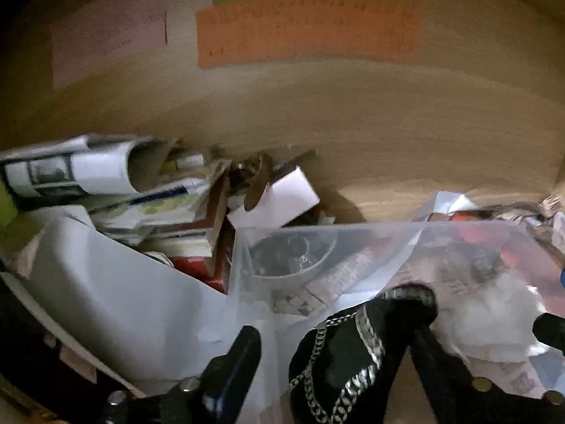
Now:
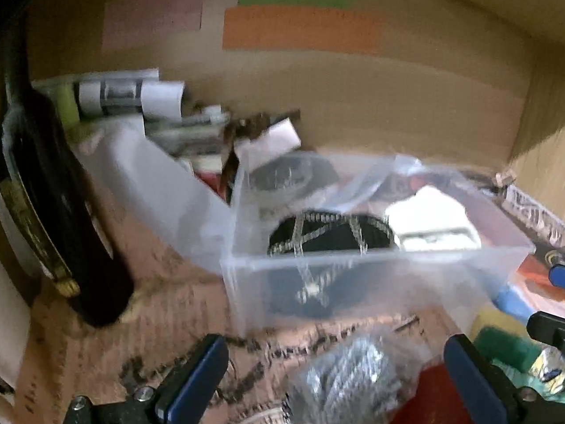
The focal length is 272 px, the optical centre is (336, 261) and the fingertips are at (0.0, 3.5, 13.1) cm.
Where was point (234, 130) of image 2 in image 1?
[226, 181]
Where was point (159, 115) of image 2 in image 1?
[109, 192]
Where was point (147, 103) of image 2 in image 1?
[86, 182]
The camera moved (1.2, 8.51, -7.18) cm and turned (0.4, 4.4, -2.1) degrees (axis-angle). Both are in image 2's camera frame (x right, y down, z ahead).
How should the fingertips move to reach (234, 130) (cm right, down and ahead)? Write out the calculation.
In image 1: (226, 181)
Lens distortion: too large to triangulate
Estimated depth ≈ 26.0 cm
Right of the camera ≈ -11.3 cm
Down from the camera ≈ -14.4 cm
From the fingertips = (right, down, depth) - fingertips = (-11.3, -14.4, 26.0) - (0.0, 3.5, 13.1) = (-11.3, -17.9, 12.9) cm
Between the fingers? no
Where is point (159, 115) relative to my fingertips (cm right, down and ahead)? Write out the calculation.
In image 1: (109, 192)
Lens distortion: significant, but it mostly cancels in the depth
With the camera's turn undone = (109, 192) rotated by (-0.4, -4.4, 2.1) degrees = (74, 180)
Shift in x = 74 - 159 = -85 px
Pixels from centre = 74 - 336 = -262 px
Depth = (focal length × move right - pixels from centre × move ahead) / shift = (272 × 1.2 - (-262) × (-7.18)) / (-85) = (326.4 - 1881.16) / (-85) = -1554.76 / (-85) = 18.3 cm
Right of the camera ≈ -16.3 cm
Down from the camera ≈ -13.5 cm
From the fingertips = (right, down, depth) - fingertips = (-16.3, -13.5, 18.3) - (0.0, 3.5, 13.1) = (-16.3, -17.0, 5.2) cm
Between the fingers? no
